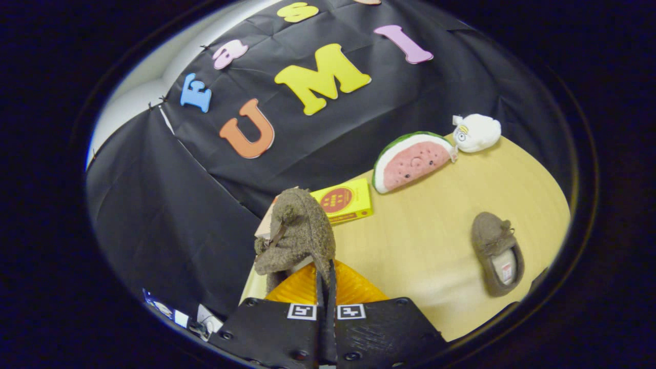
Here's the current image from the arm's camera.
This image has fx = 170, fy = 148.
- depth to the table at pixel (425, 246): 31.9cm
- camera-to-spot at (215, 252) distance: 78.3cm
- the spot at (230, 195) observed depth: 100.1cm
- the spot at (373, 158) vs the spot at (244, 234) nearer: the spot at (373, 158)
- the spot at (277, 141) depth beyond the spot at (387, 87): 21.3cm
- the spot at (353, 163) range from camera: 81.3cm
